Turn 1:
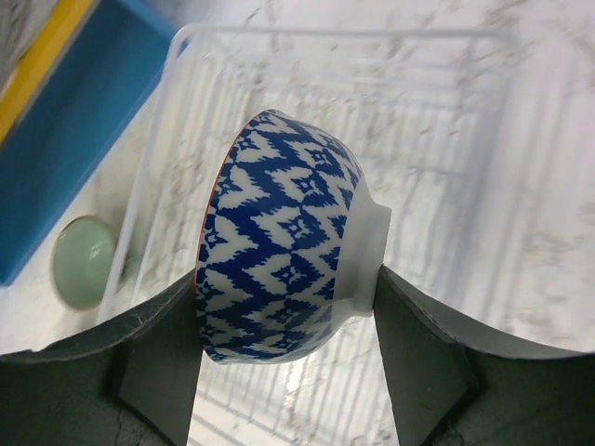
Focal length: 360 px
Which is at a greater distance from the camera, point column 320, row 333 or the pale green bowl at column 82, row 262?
pale green bowl at column 82, row 262
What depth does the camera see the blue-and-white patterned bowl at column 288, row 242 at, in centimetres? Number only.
11.1
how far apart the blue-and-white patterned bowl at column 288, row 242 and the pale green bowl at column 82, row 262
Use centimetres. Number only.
49.3
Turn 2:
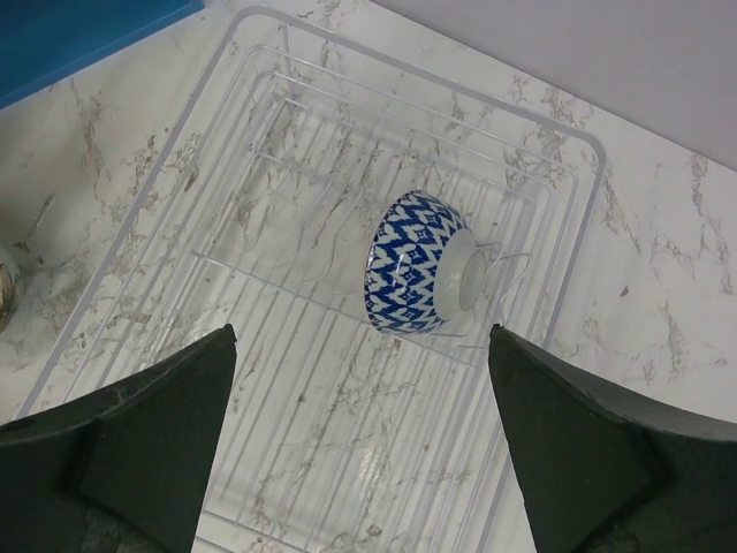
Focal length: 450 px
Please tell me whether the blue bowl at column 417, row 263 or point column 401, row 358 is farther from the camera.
point column 401, row 358
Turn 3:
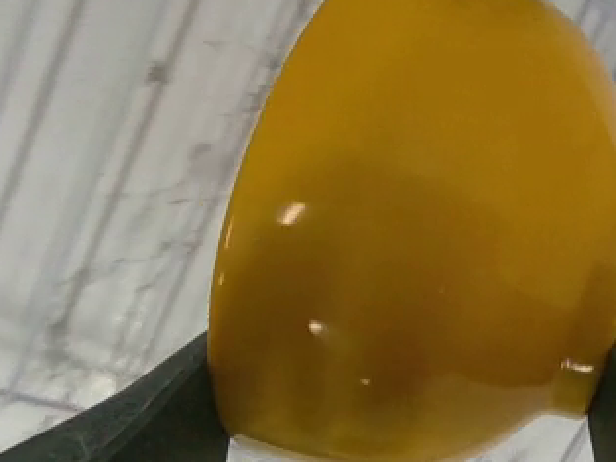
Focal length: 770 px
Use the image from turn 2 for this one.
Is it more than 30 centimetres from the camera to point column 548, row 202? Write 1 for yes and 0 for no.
1
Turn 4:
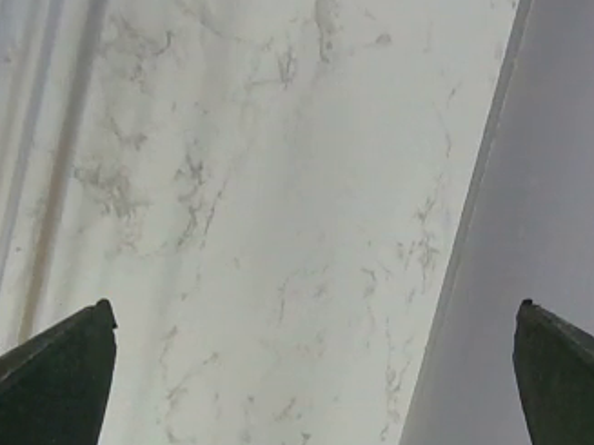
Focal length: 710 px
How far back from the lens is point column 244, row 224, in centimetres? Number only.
39.4
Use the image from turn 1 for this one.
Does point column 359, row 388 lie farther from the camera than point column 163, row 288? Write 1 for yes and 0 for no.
0
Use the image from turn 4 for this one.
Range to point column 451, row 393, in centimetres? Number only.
52.7
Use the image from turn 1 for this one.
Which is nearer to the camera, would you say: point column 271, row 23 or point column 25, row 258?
point column 271, row 23
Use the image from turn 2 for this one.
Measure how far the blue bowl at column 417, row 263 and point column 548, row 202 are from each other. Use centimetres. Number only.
21.8
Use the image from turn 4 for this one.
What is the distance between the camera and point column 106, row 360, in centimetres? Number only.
14.6
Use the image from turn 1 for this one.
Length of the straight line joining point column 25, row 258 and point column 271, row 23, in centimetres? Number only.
53.8
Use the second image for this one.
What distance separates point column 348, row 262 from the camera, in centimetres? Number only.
42.7
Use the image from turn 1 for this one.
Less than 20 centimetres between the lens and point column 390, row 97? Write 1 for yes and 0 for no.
0
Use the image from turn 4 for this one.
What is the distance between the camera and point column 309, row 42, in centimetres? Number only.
40.0
